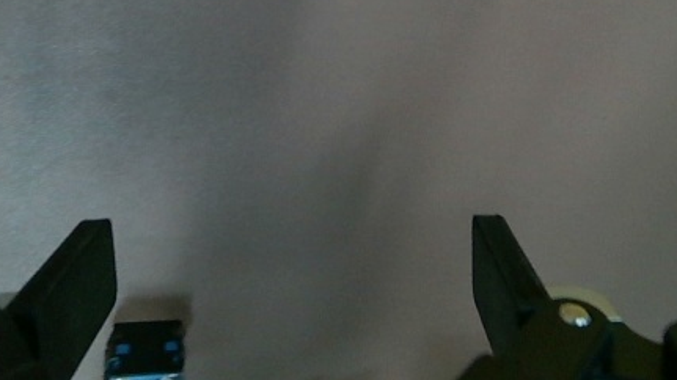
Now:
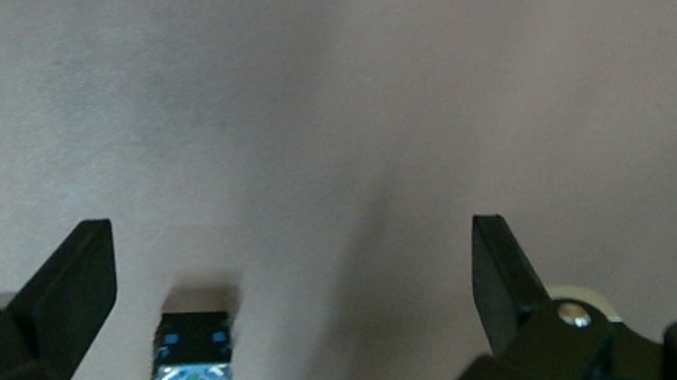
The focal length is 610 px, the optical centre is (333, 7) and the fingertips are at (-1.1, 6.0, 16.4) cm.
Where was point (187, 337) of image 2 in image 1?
[138, 347]
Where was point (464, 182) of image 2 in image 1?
[427, 184]
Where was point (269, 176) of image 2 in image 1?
[225, 187]
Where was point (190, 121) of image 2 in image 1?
[143, 136]
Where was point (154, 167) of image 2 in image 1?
[107, 179]
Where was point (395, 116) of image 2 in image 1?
[358, 122]
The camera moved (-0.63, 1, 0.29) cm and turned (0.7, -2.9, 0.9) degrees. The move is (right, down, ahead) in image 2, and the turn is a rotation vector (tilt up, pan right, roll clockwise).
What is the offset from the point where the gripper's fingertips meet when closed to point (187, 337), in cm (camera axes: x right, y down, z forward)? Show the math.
Match in image 1: (138, 347)
Lens distortion: small
Without the rotation = (138, 347) rotated by (-0.7, 2.9, -0.9) degrees = (176, 355)
Shift in y = 355 - 337 = 18 px
Pixels from centre = 355 - 7 = 348 px
Depth = (focal length * move down - pixels from centre * move ahead) / shift = (610 * 1 - 348 * 0.29) / 18 = (610 - 100.92) / 18 = 509.08 / 18 = 28.3 cm
Right of the camera ≈ -6.9 cm
Down from the camera ≈ 15.5 cm
Offset = (right, down, depth) - fingertips = (-6.9, 15.5, 28.3) - (-1.1, 6.0, 16.4) = (-5.8, 9.5, 11.9) cm
Would the fingertips close on that exact spot? no
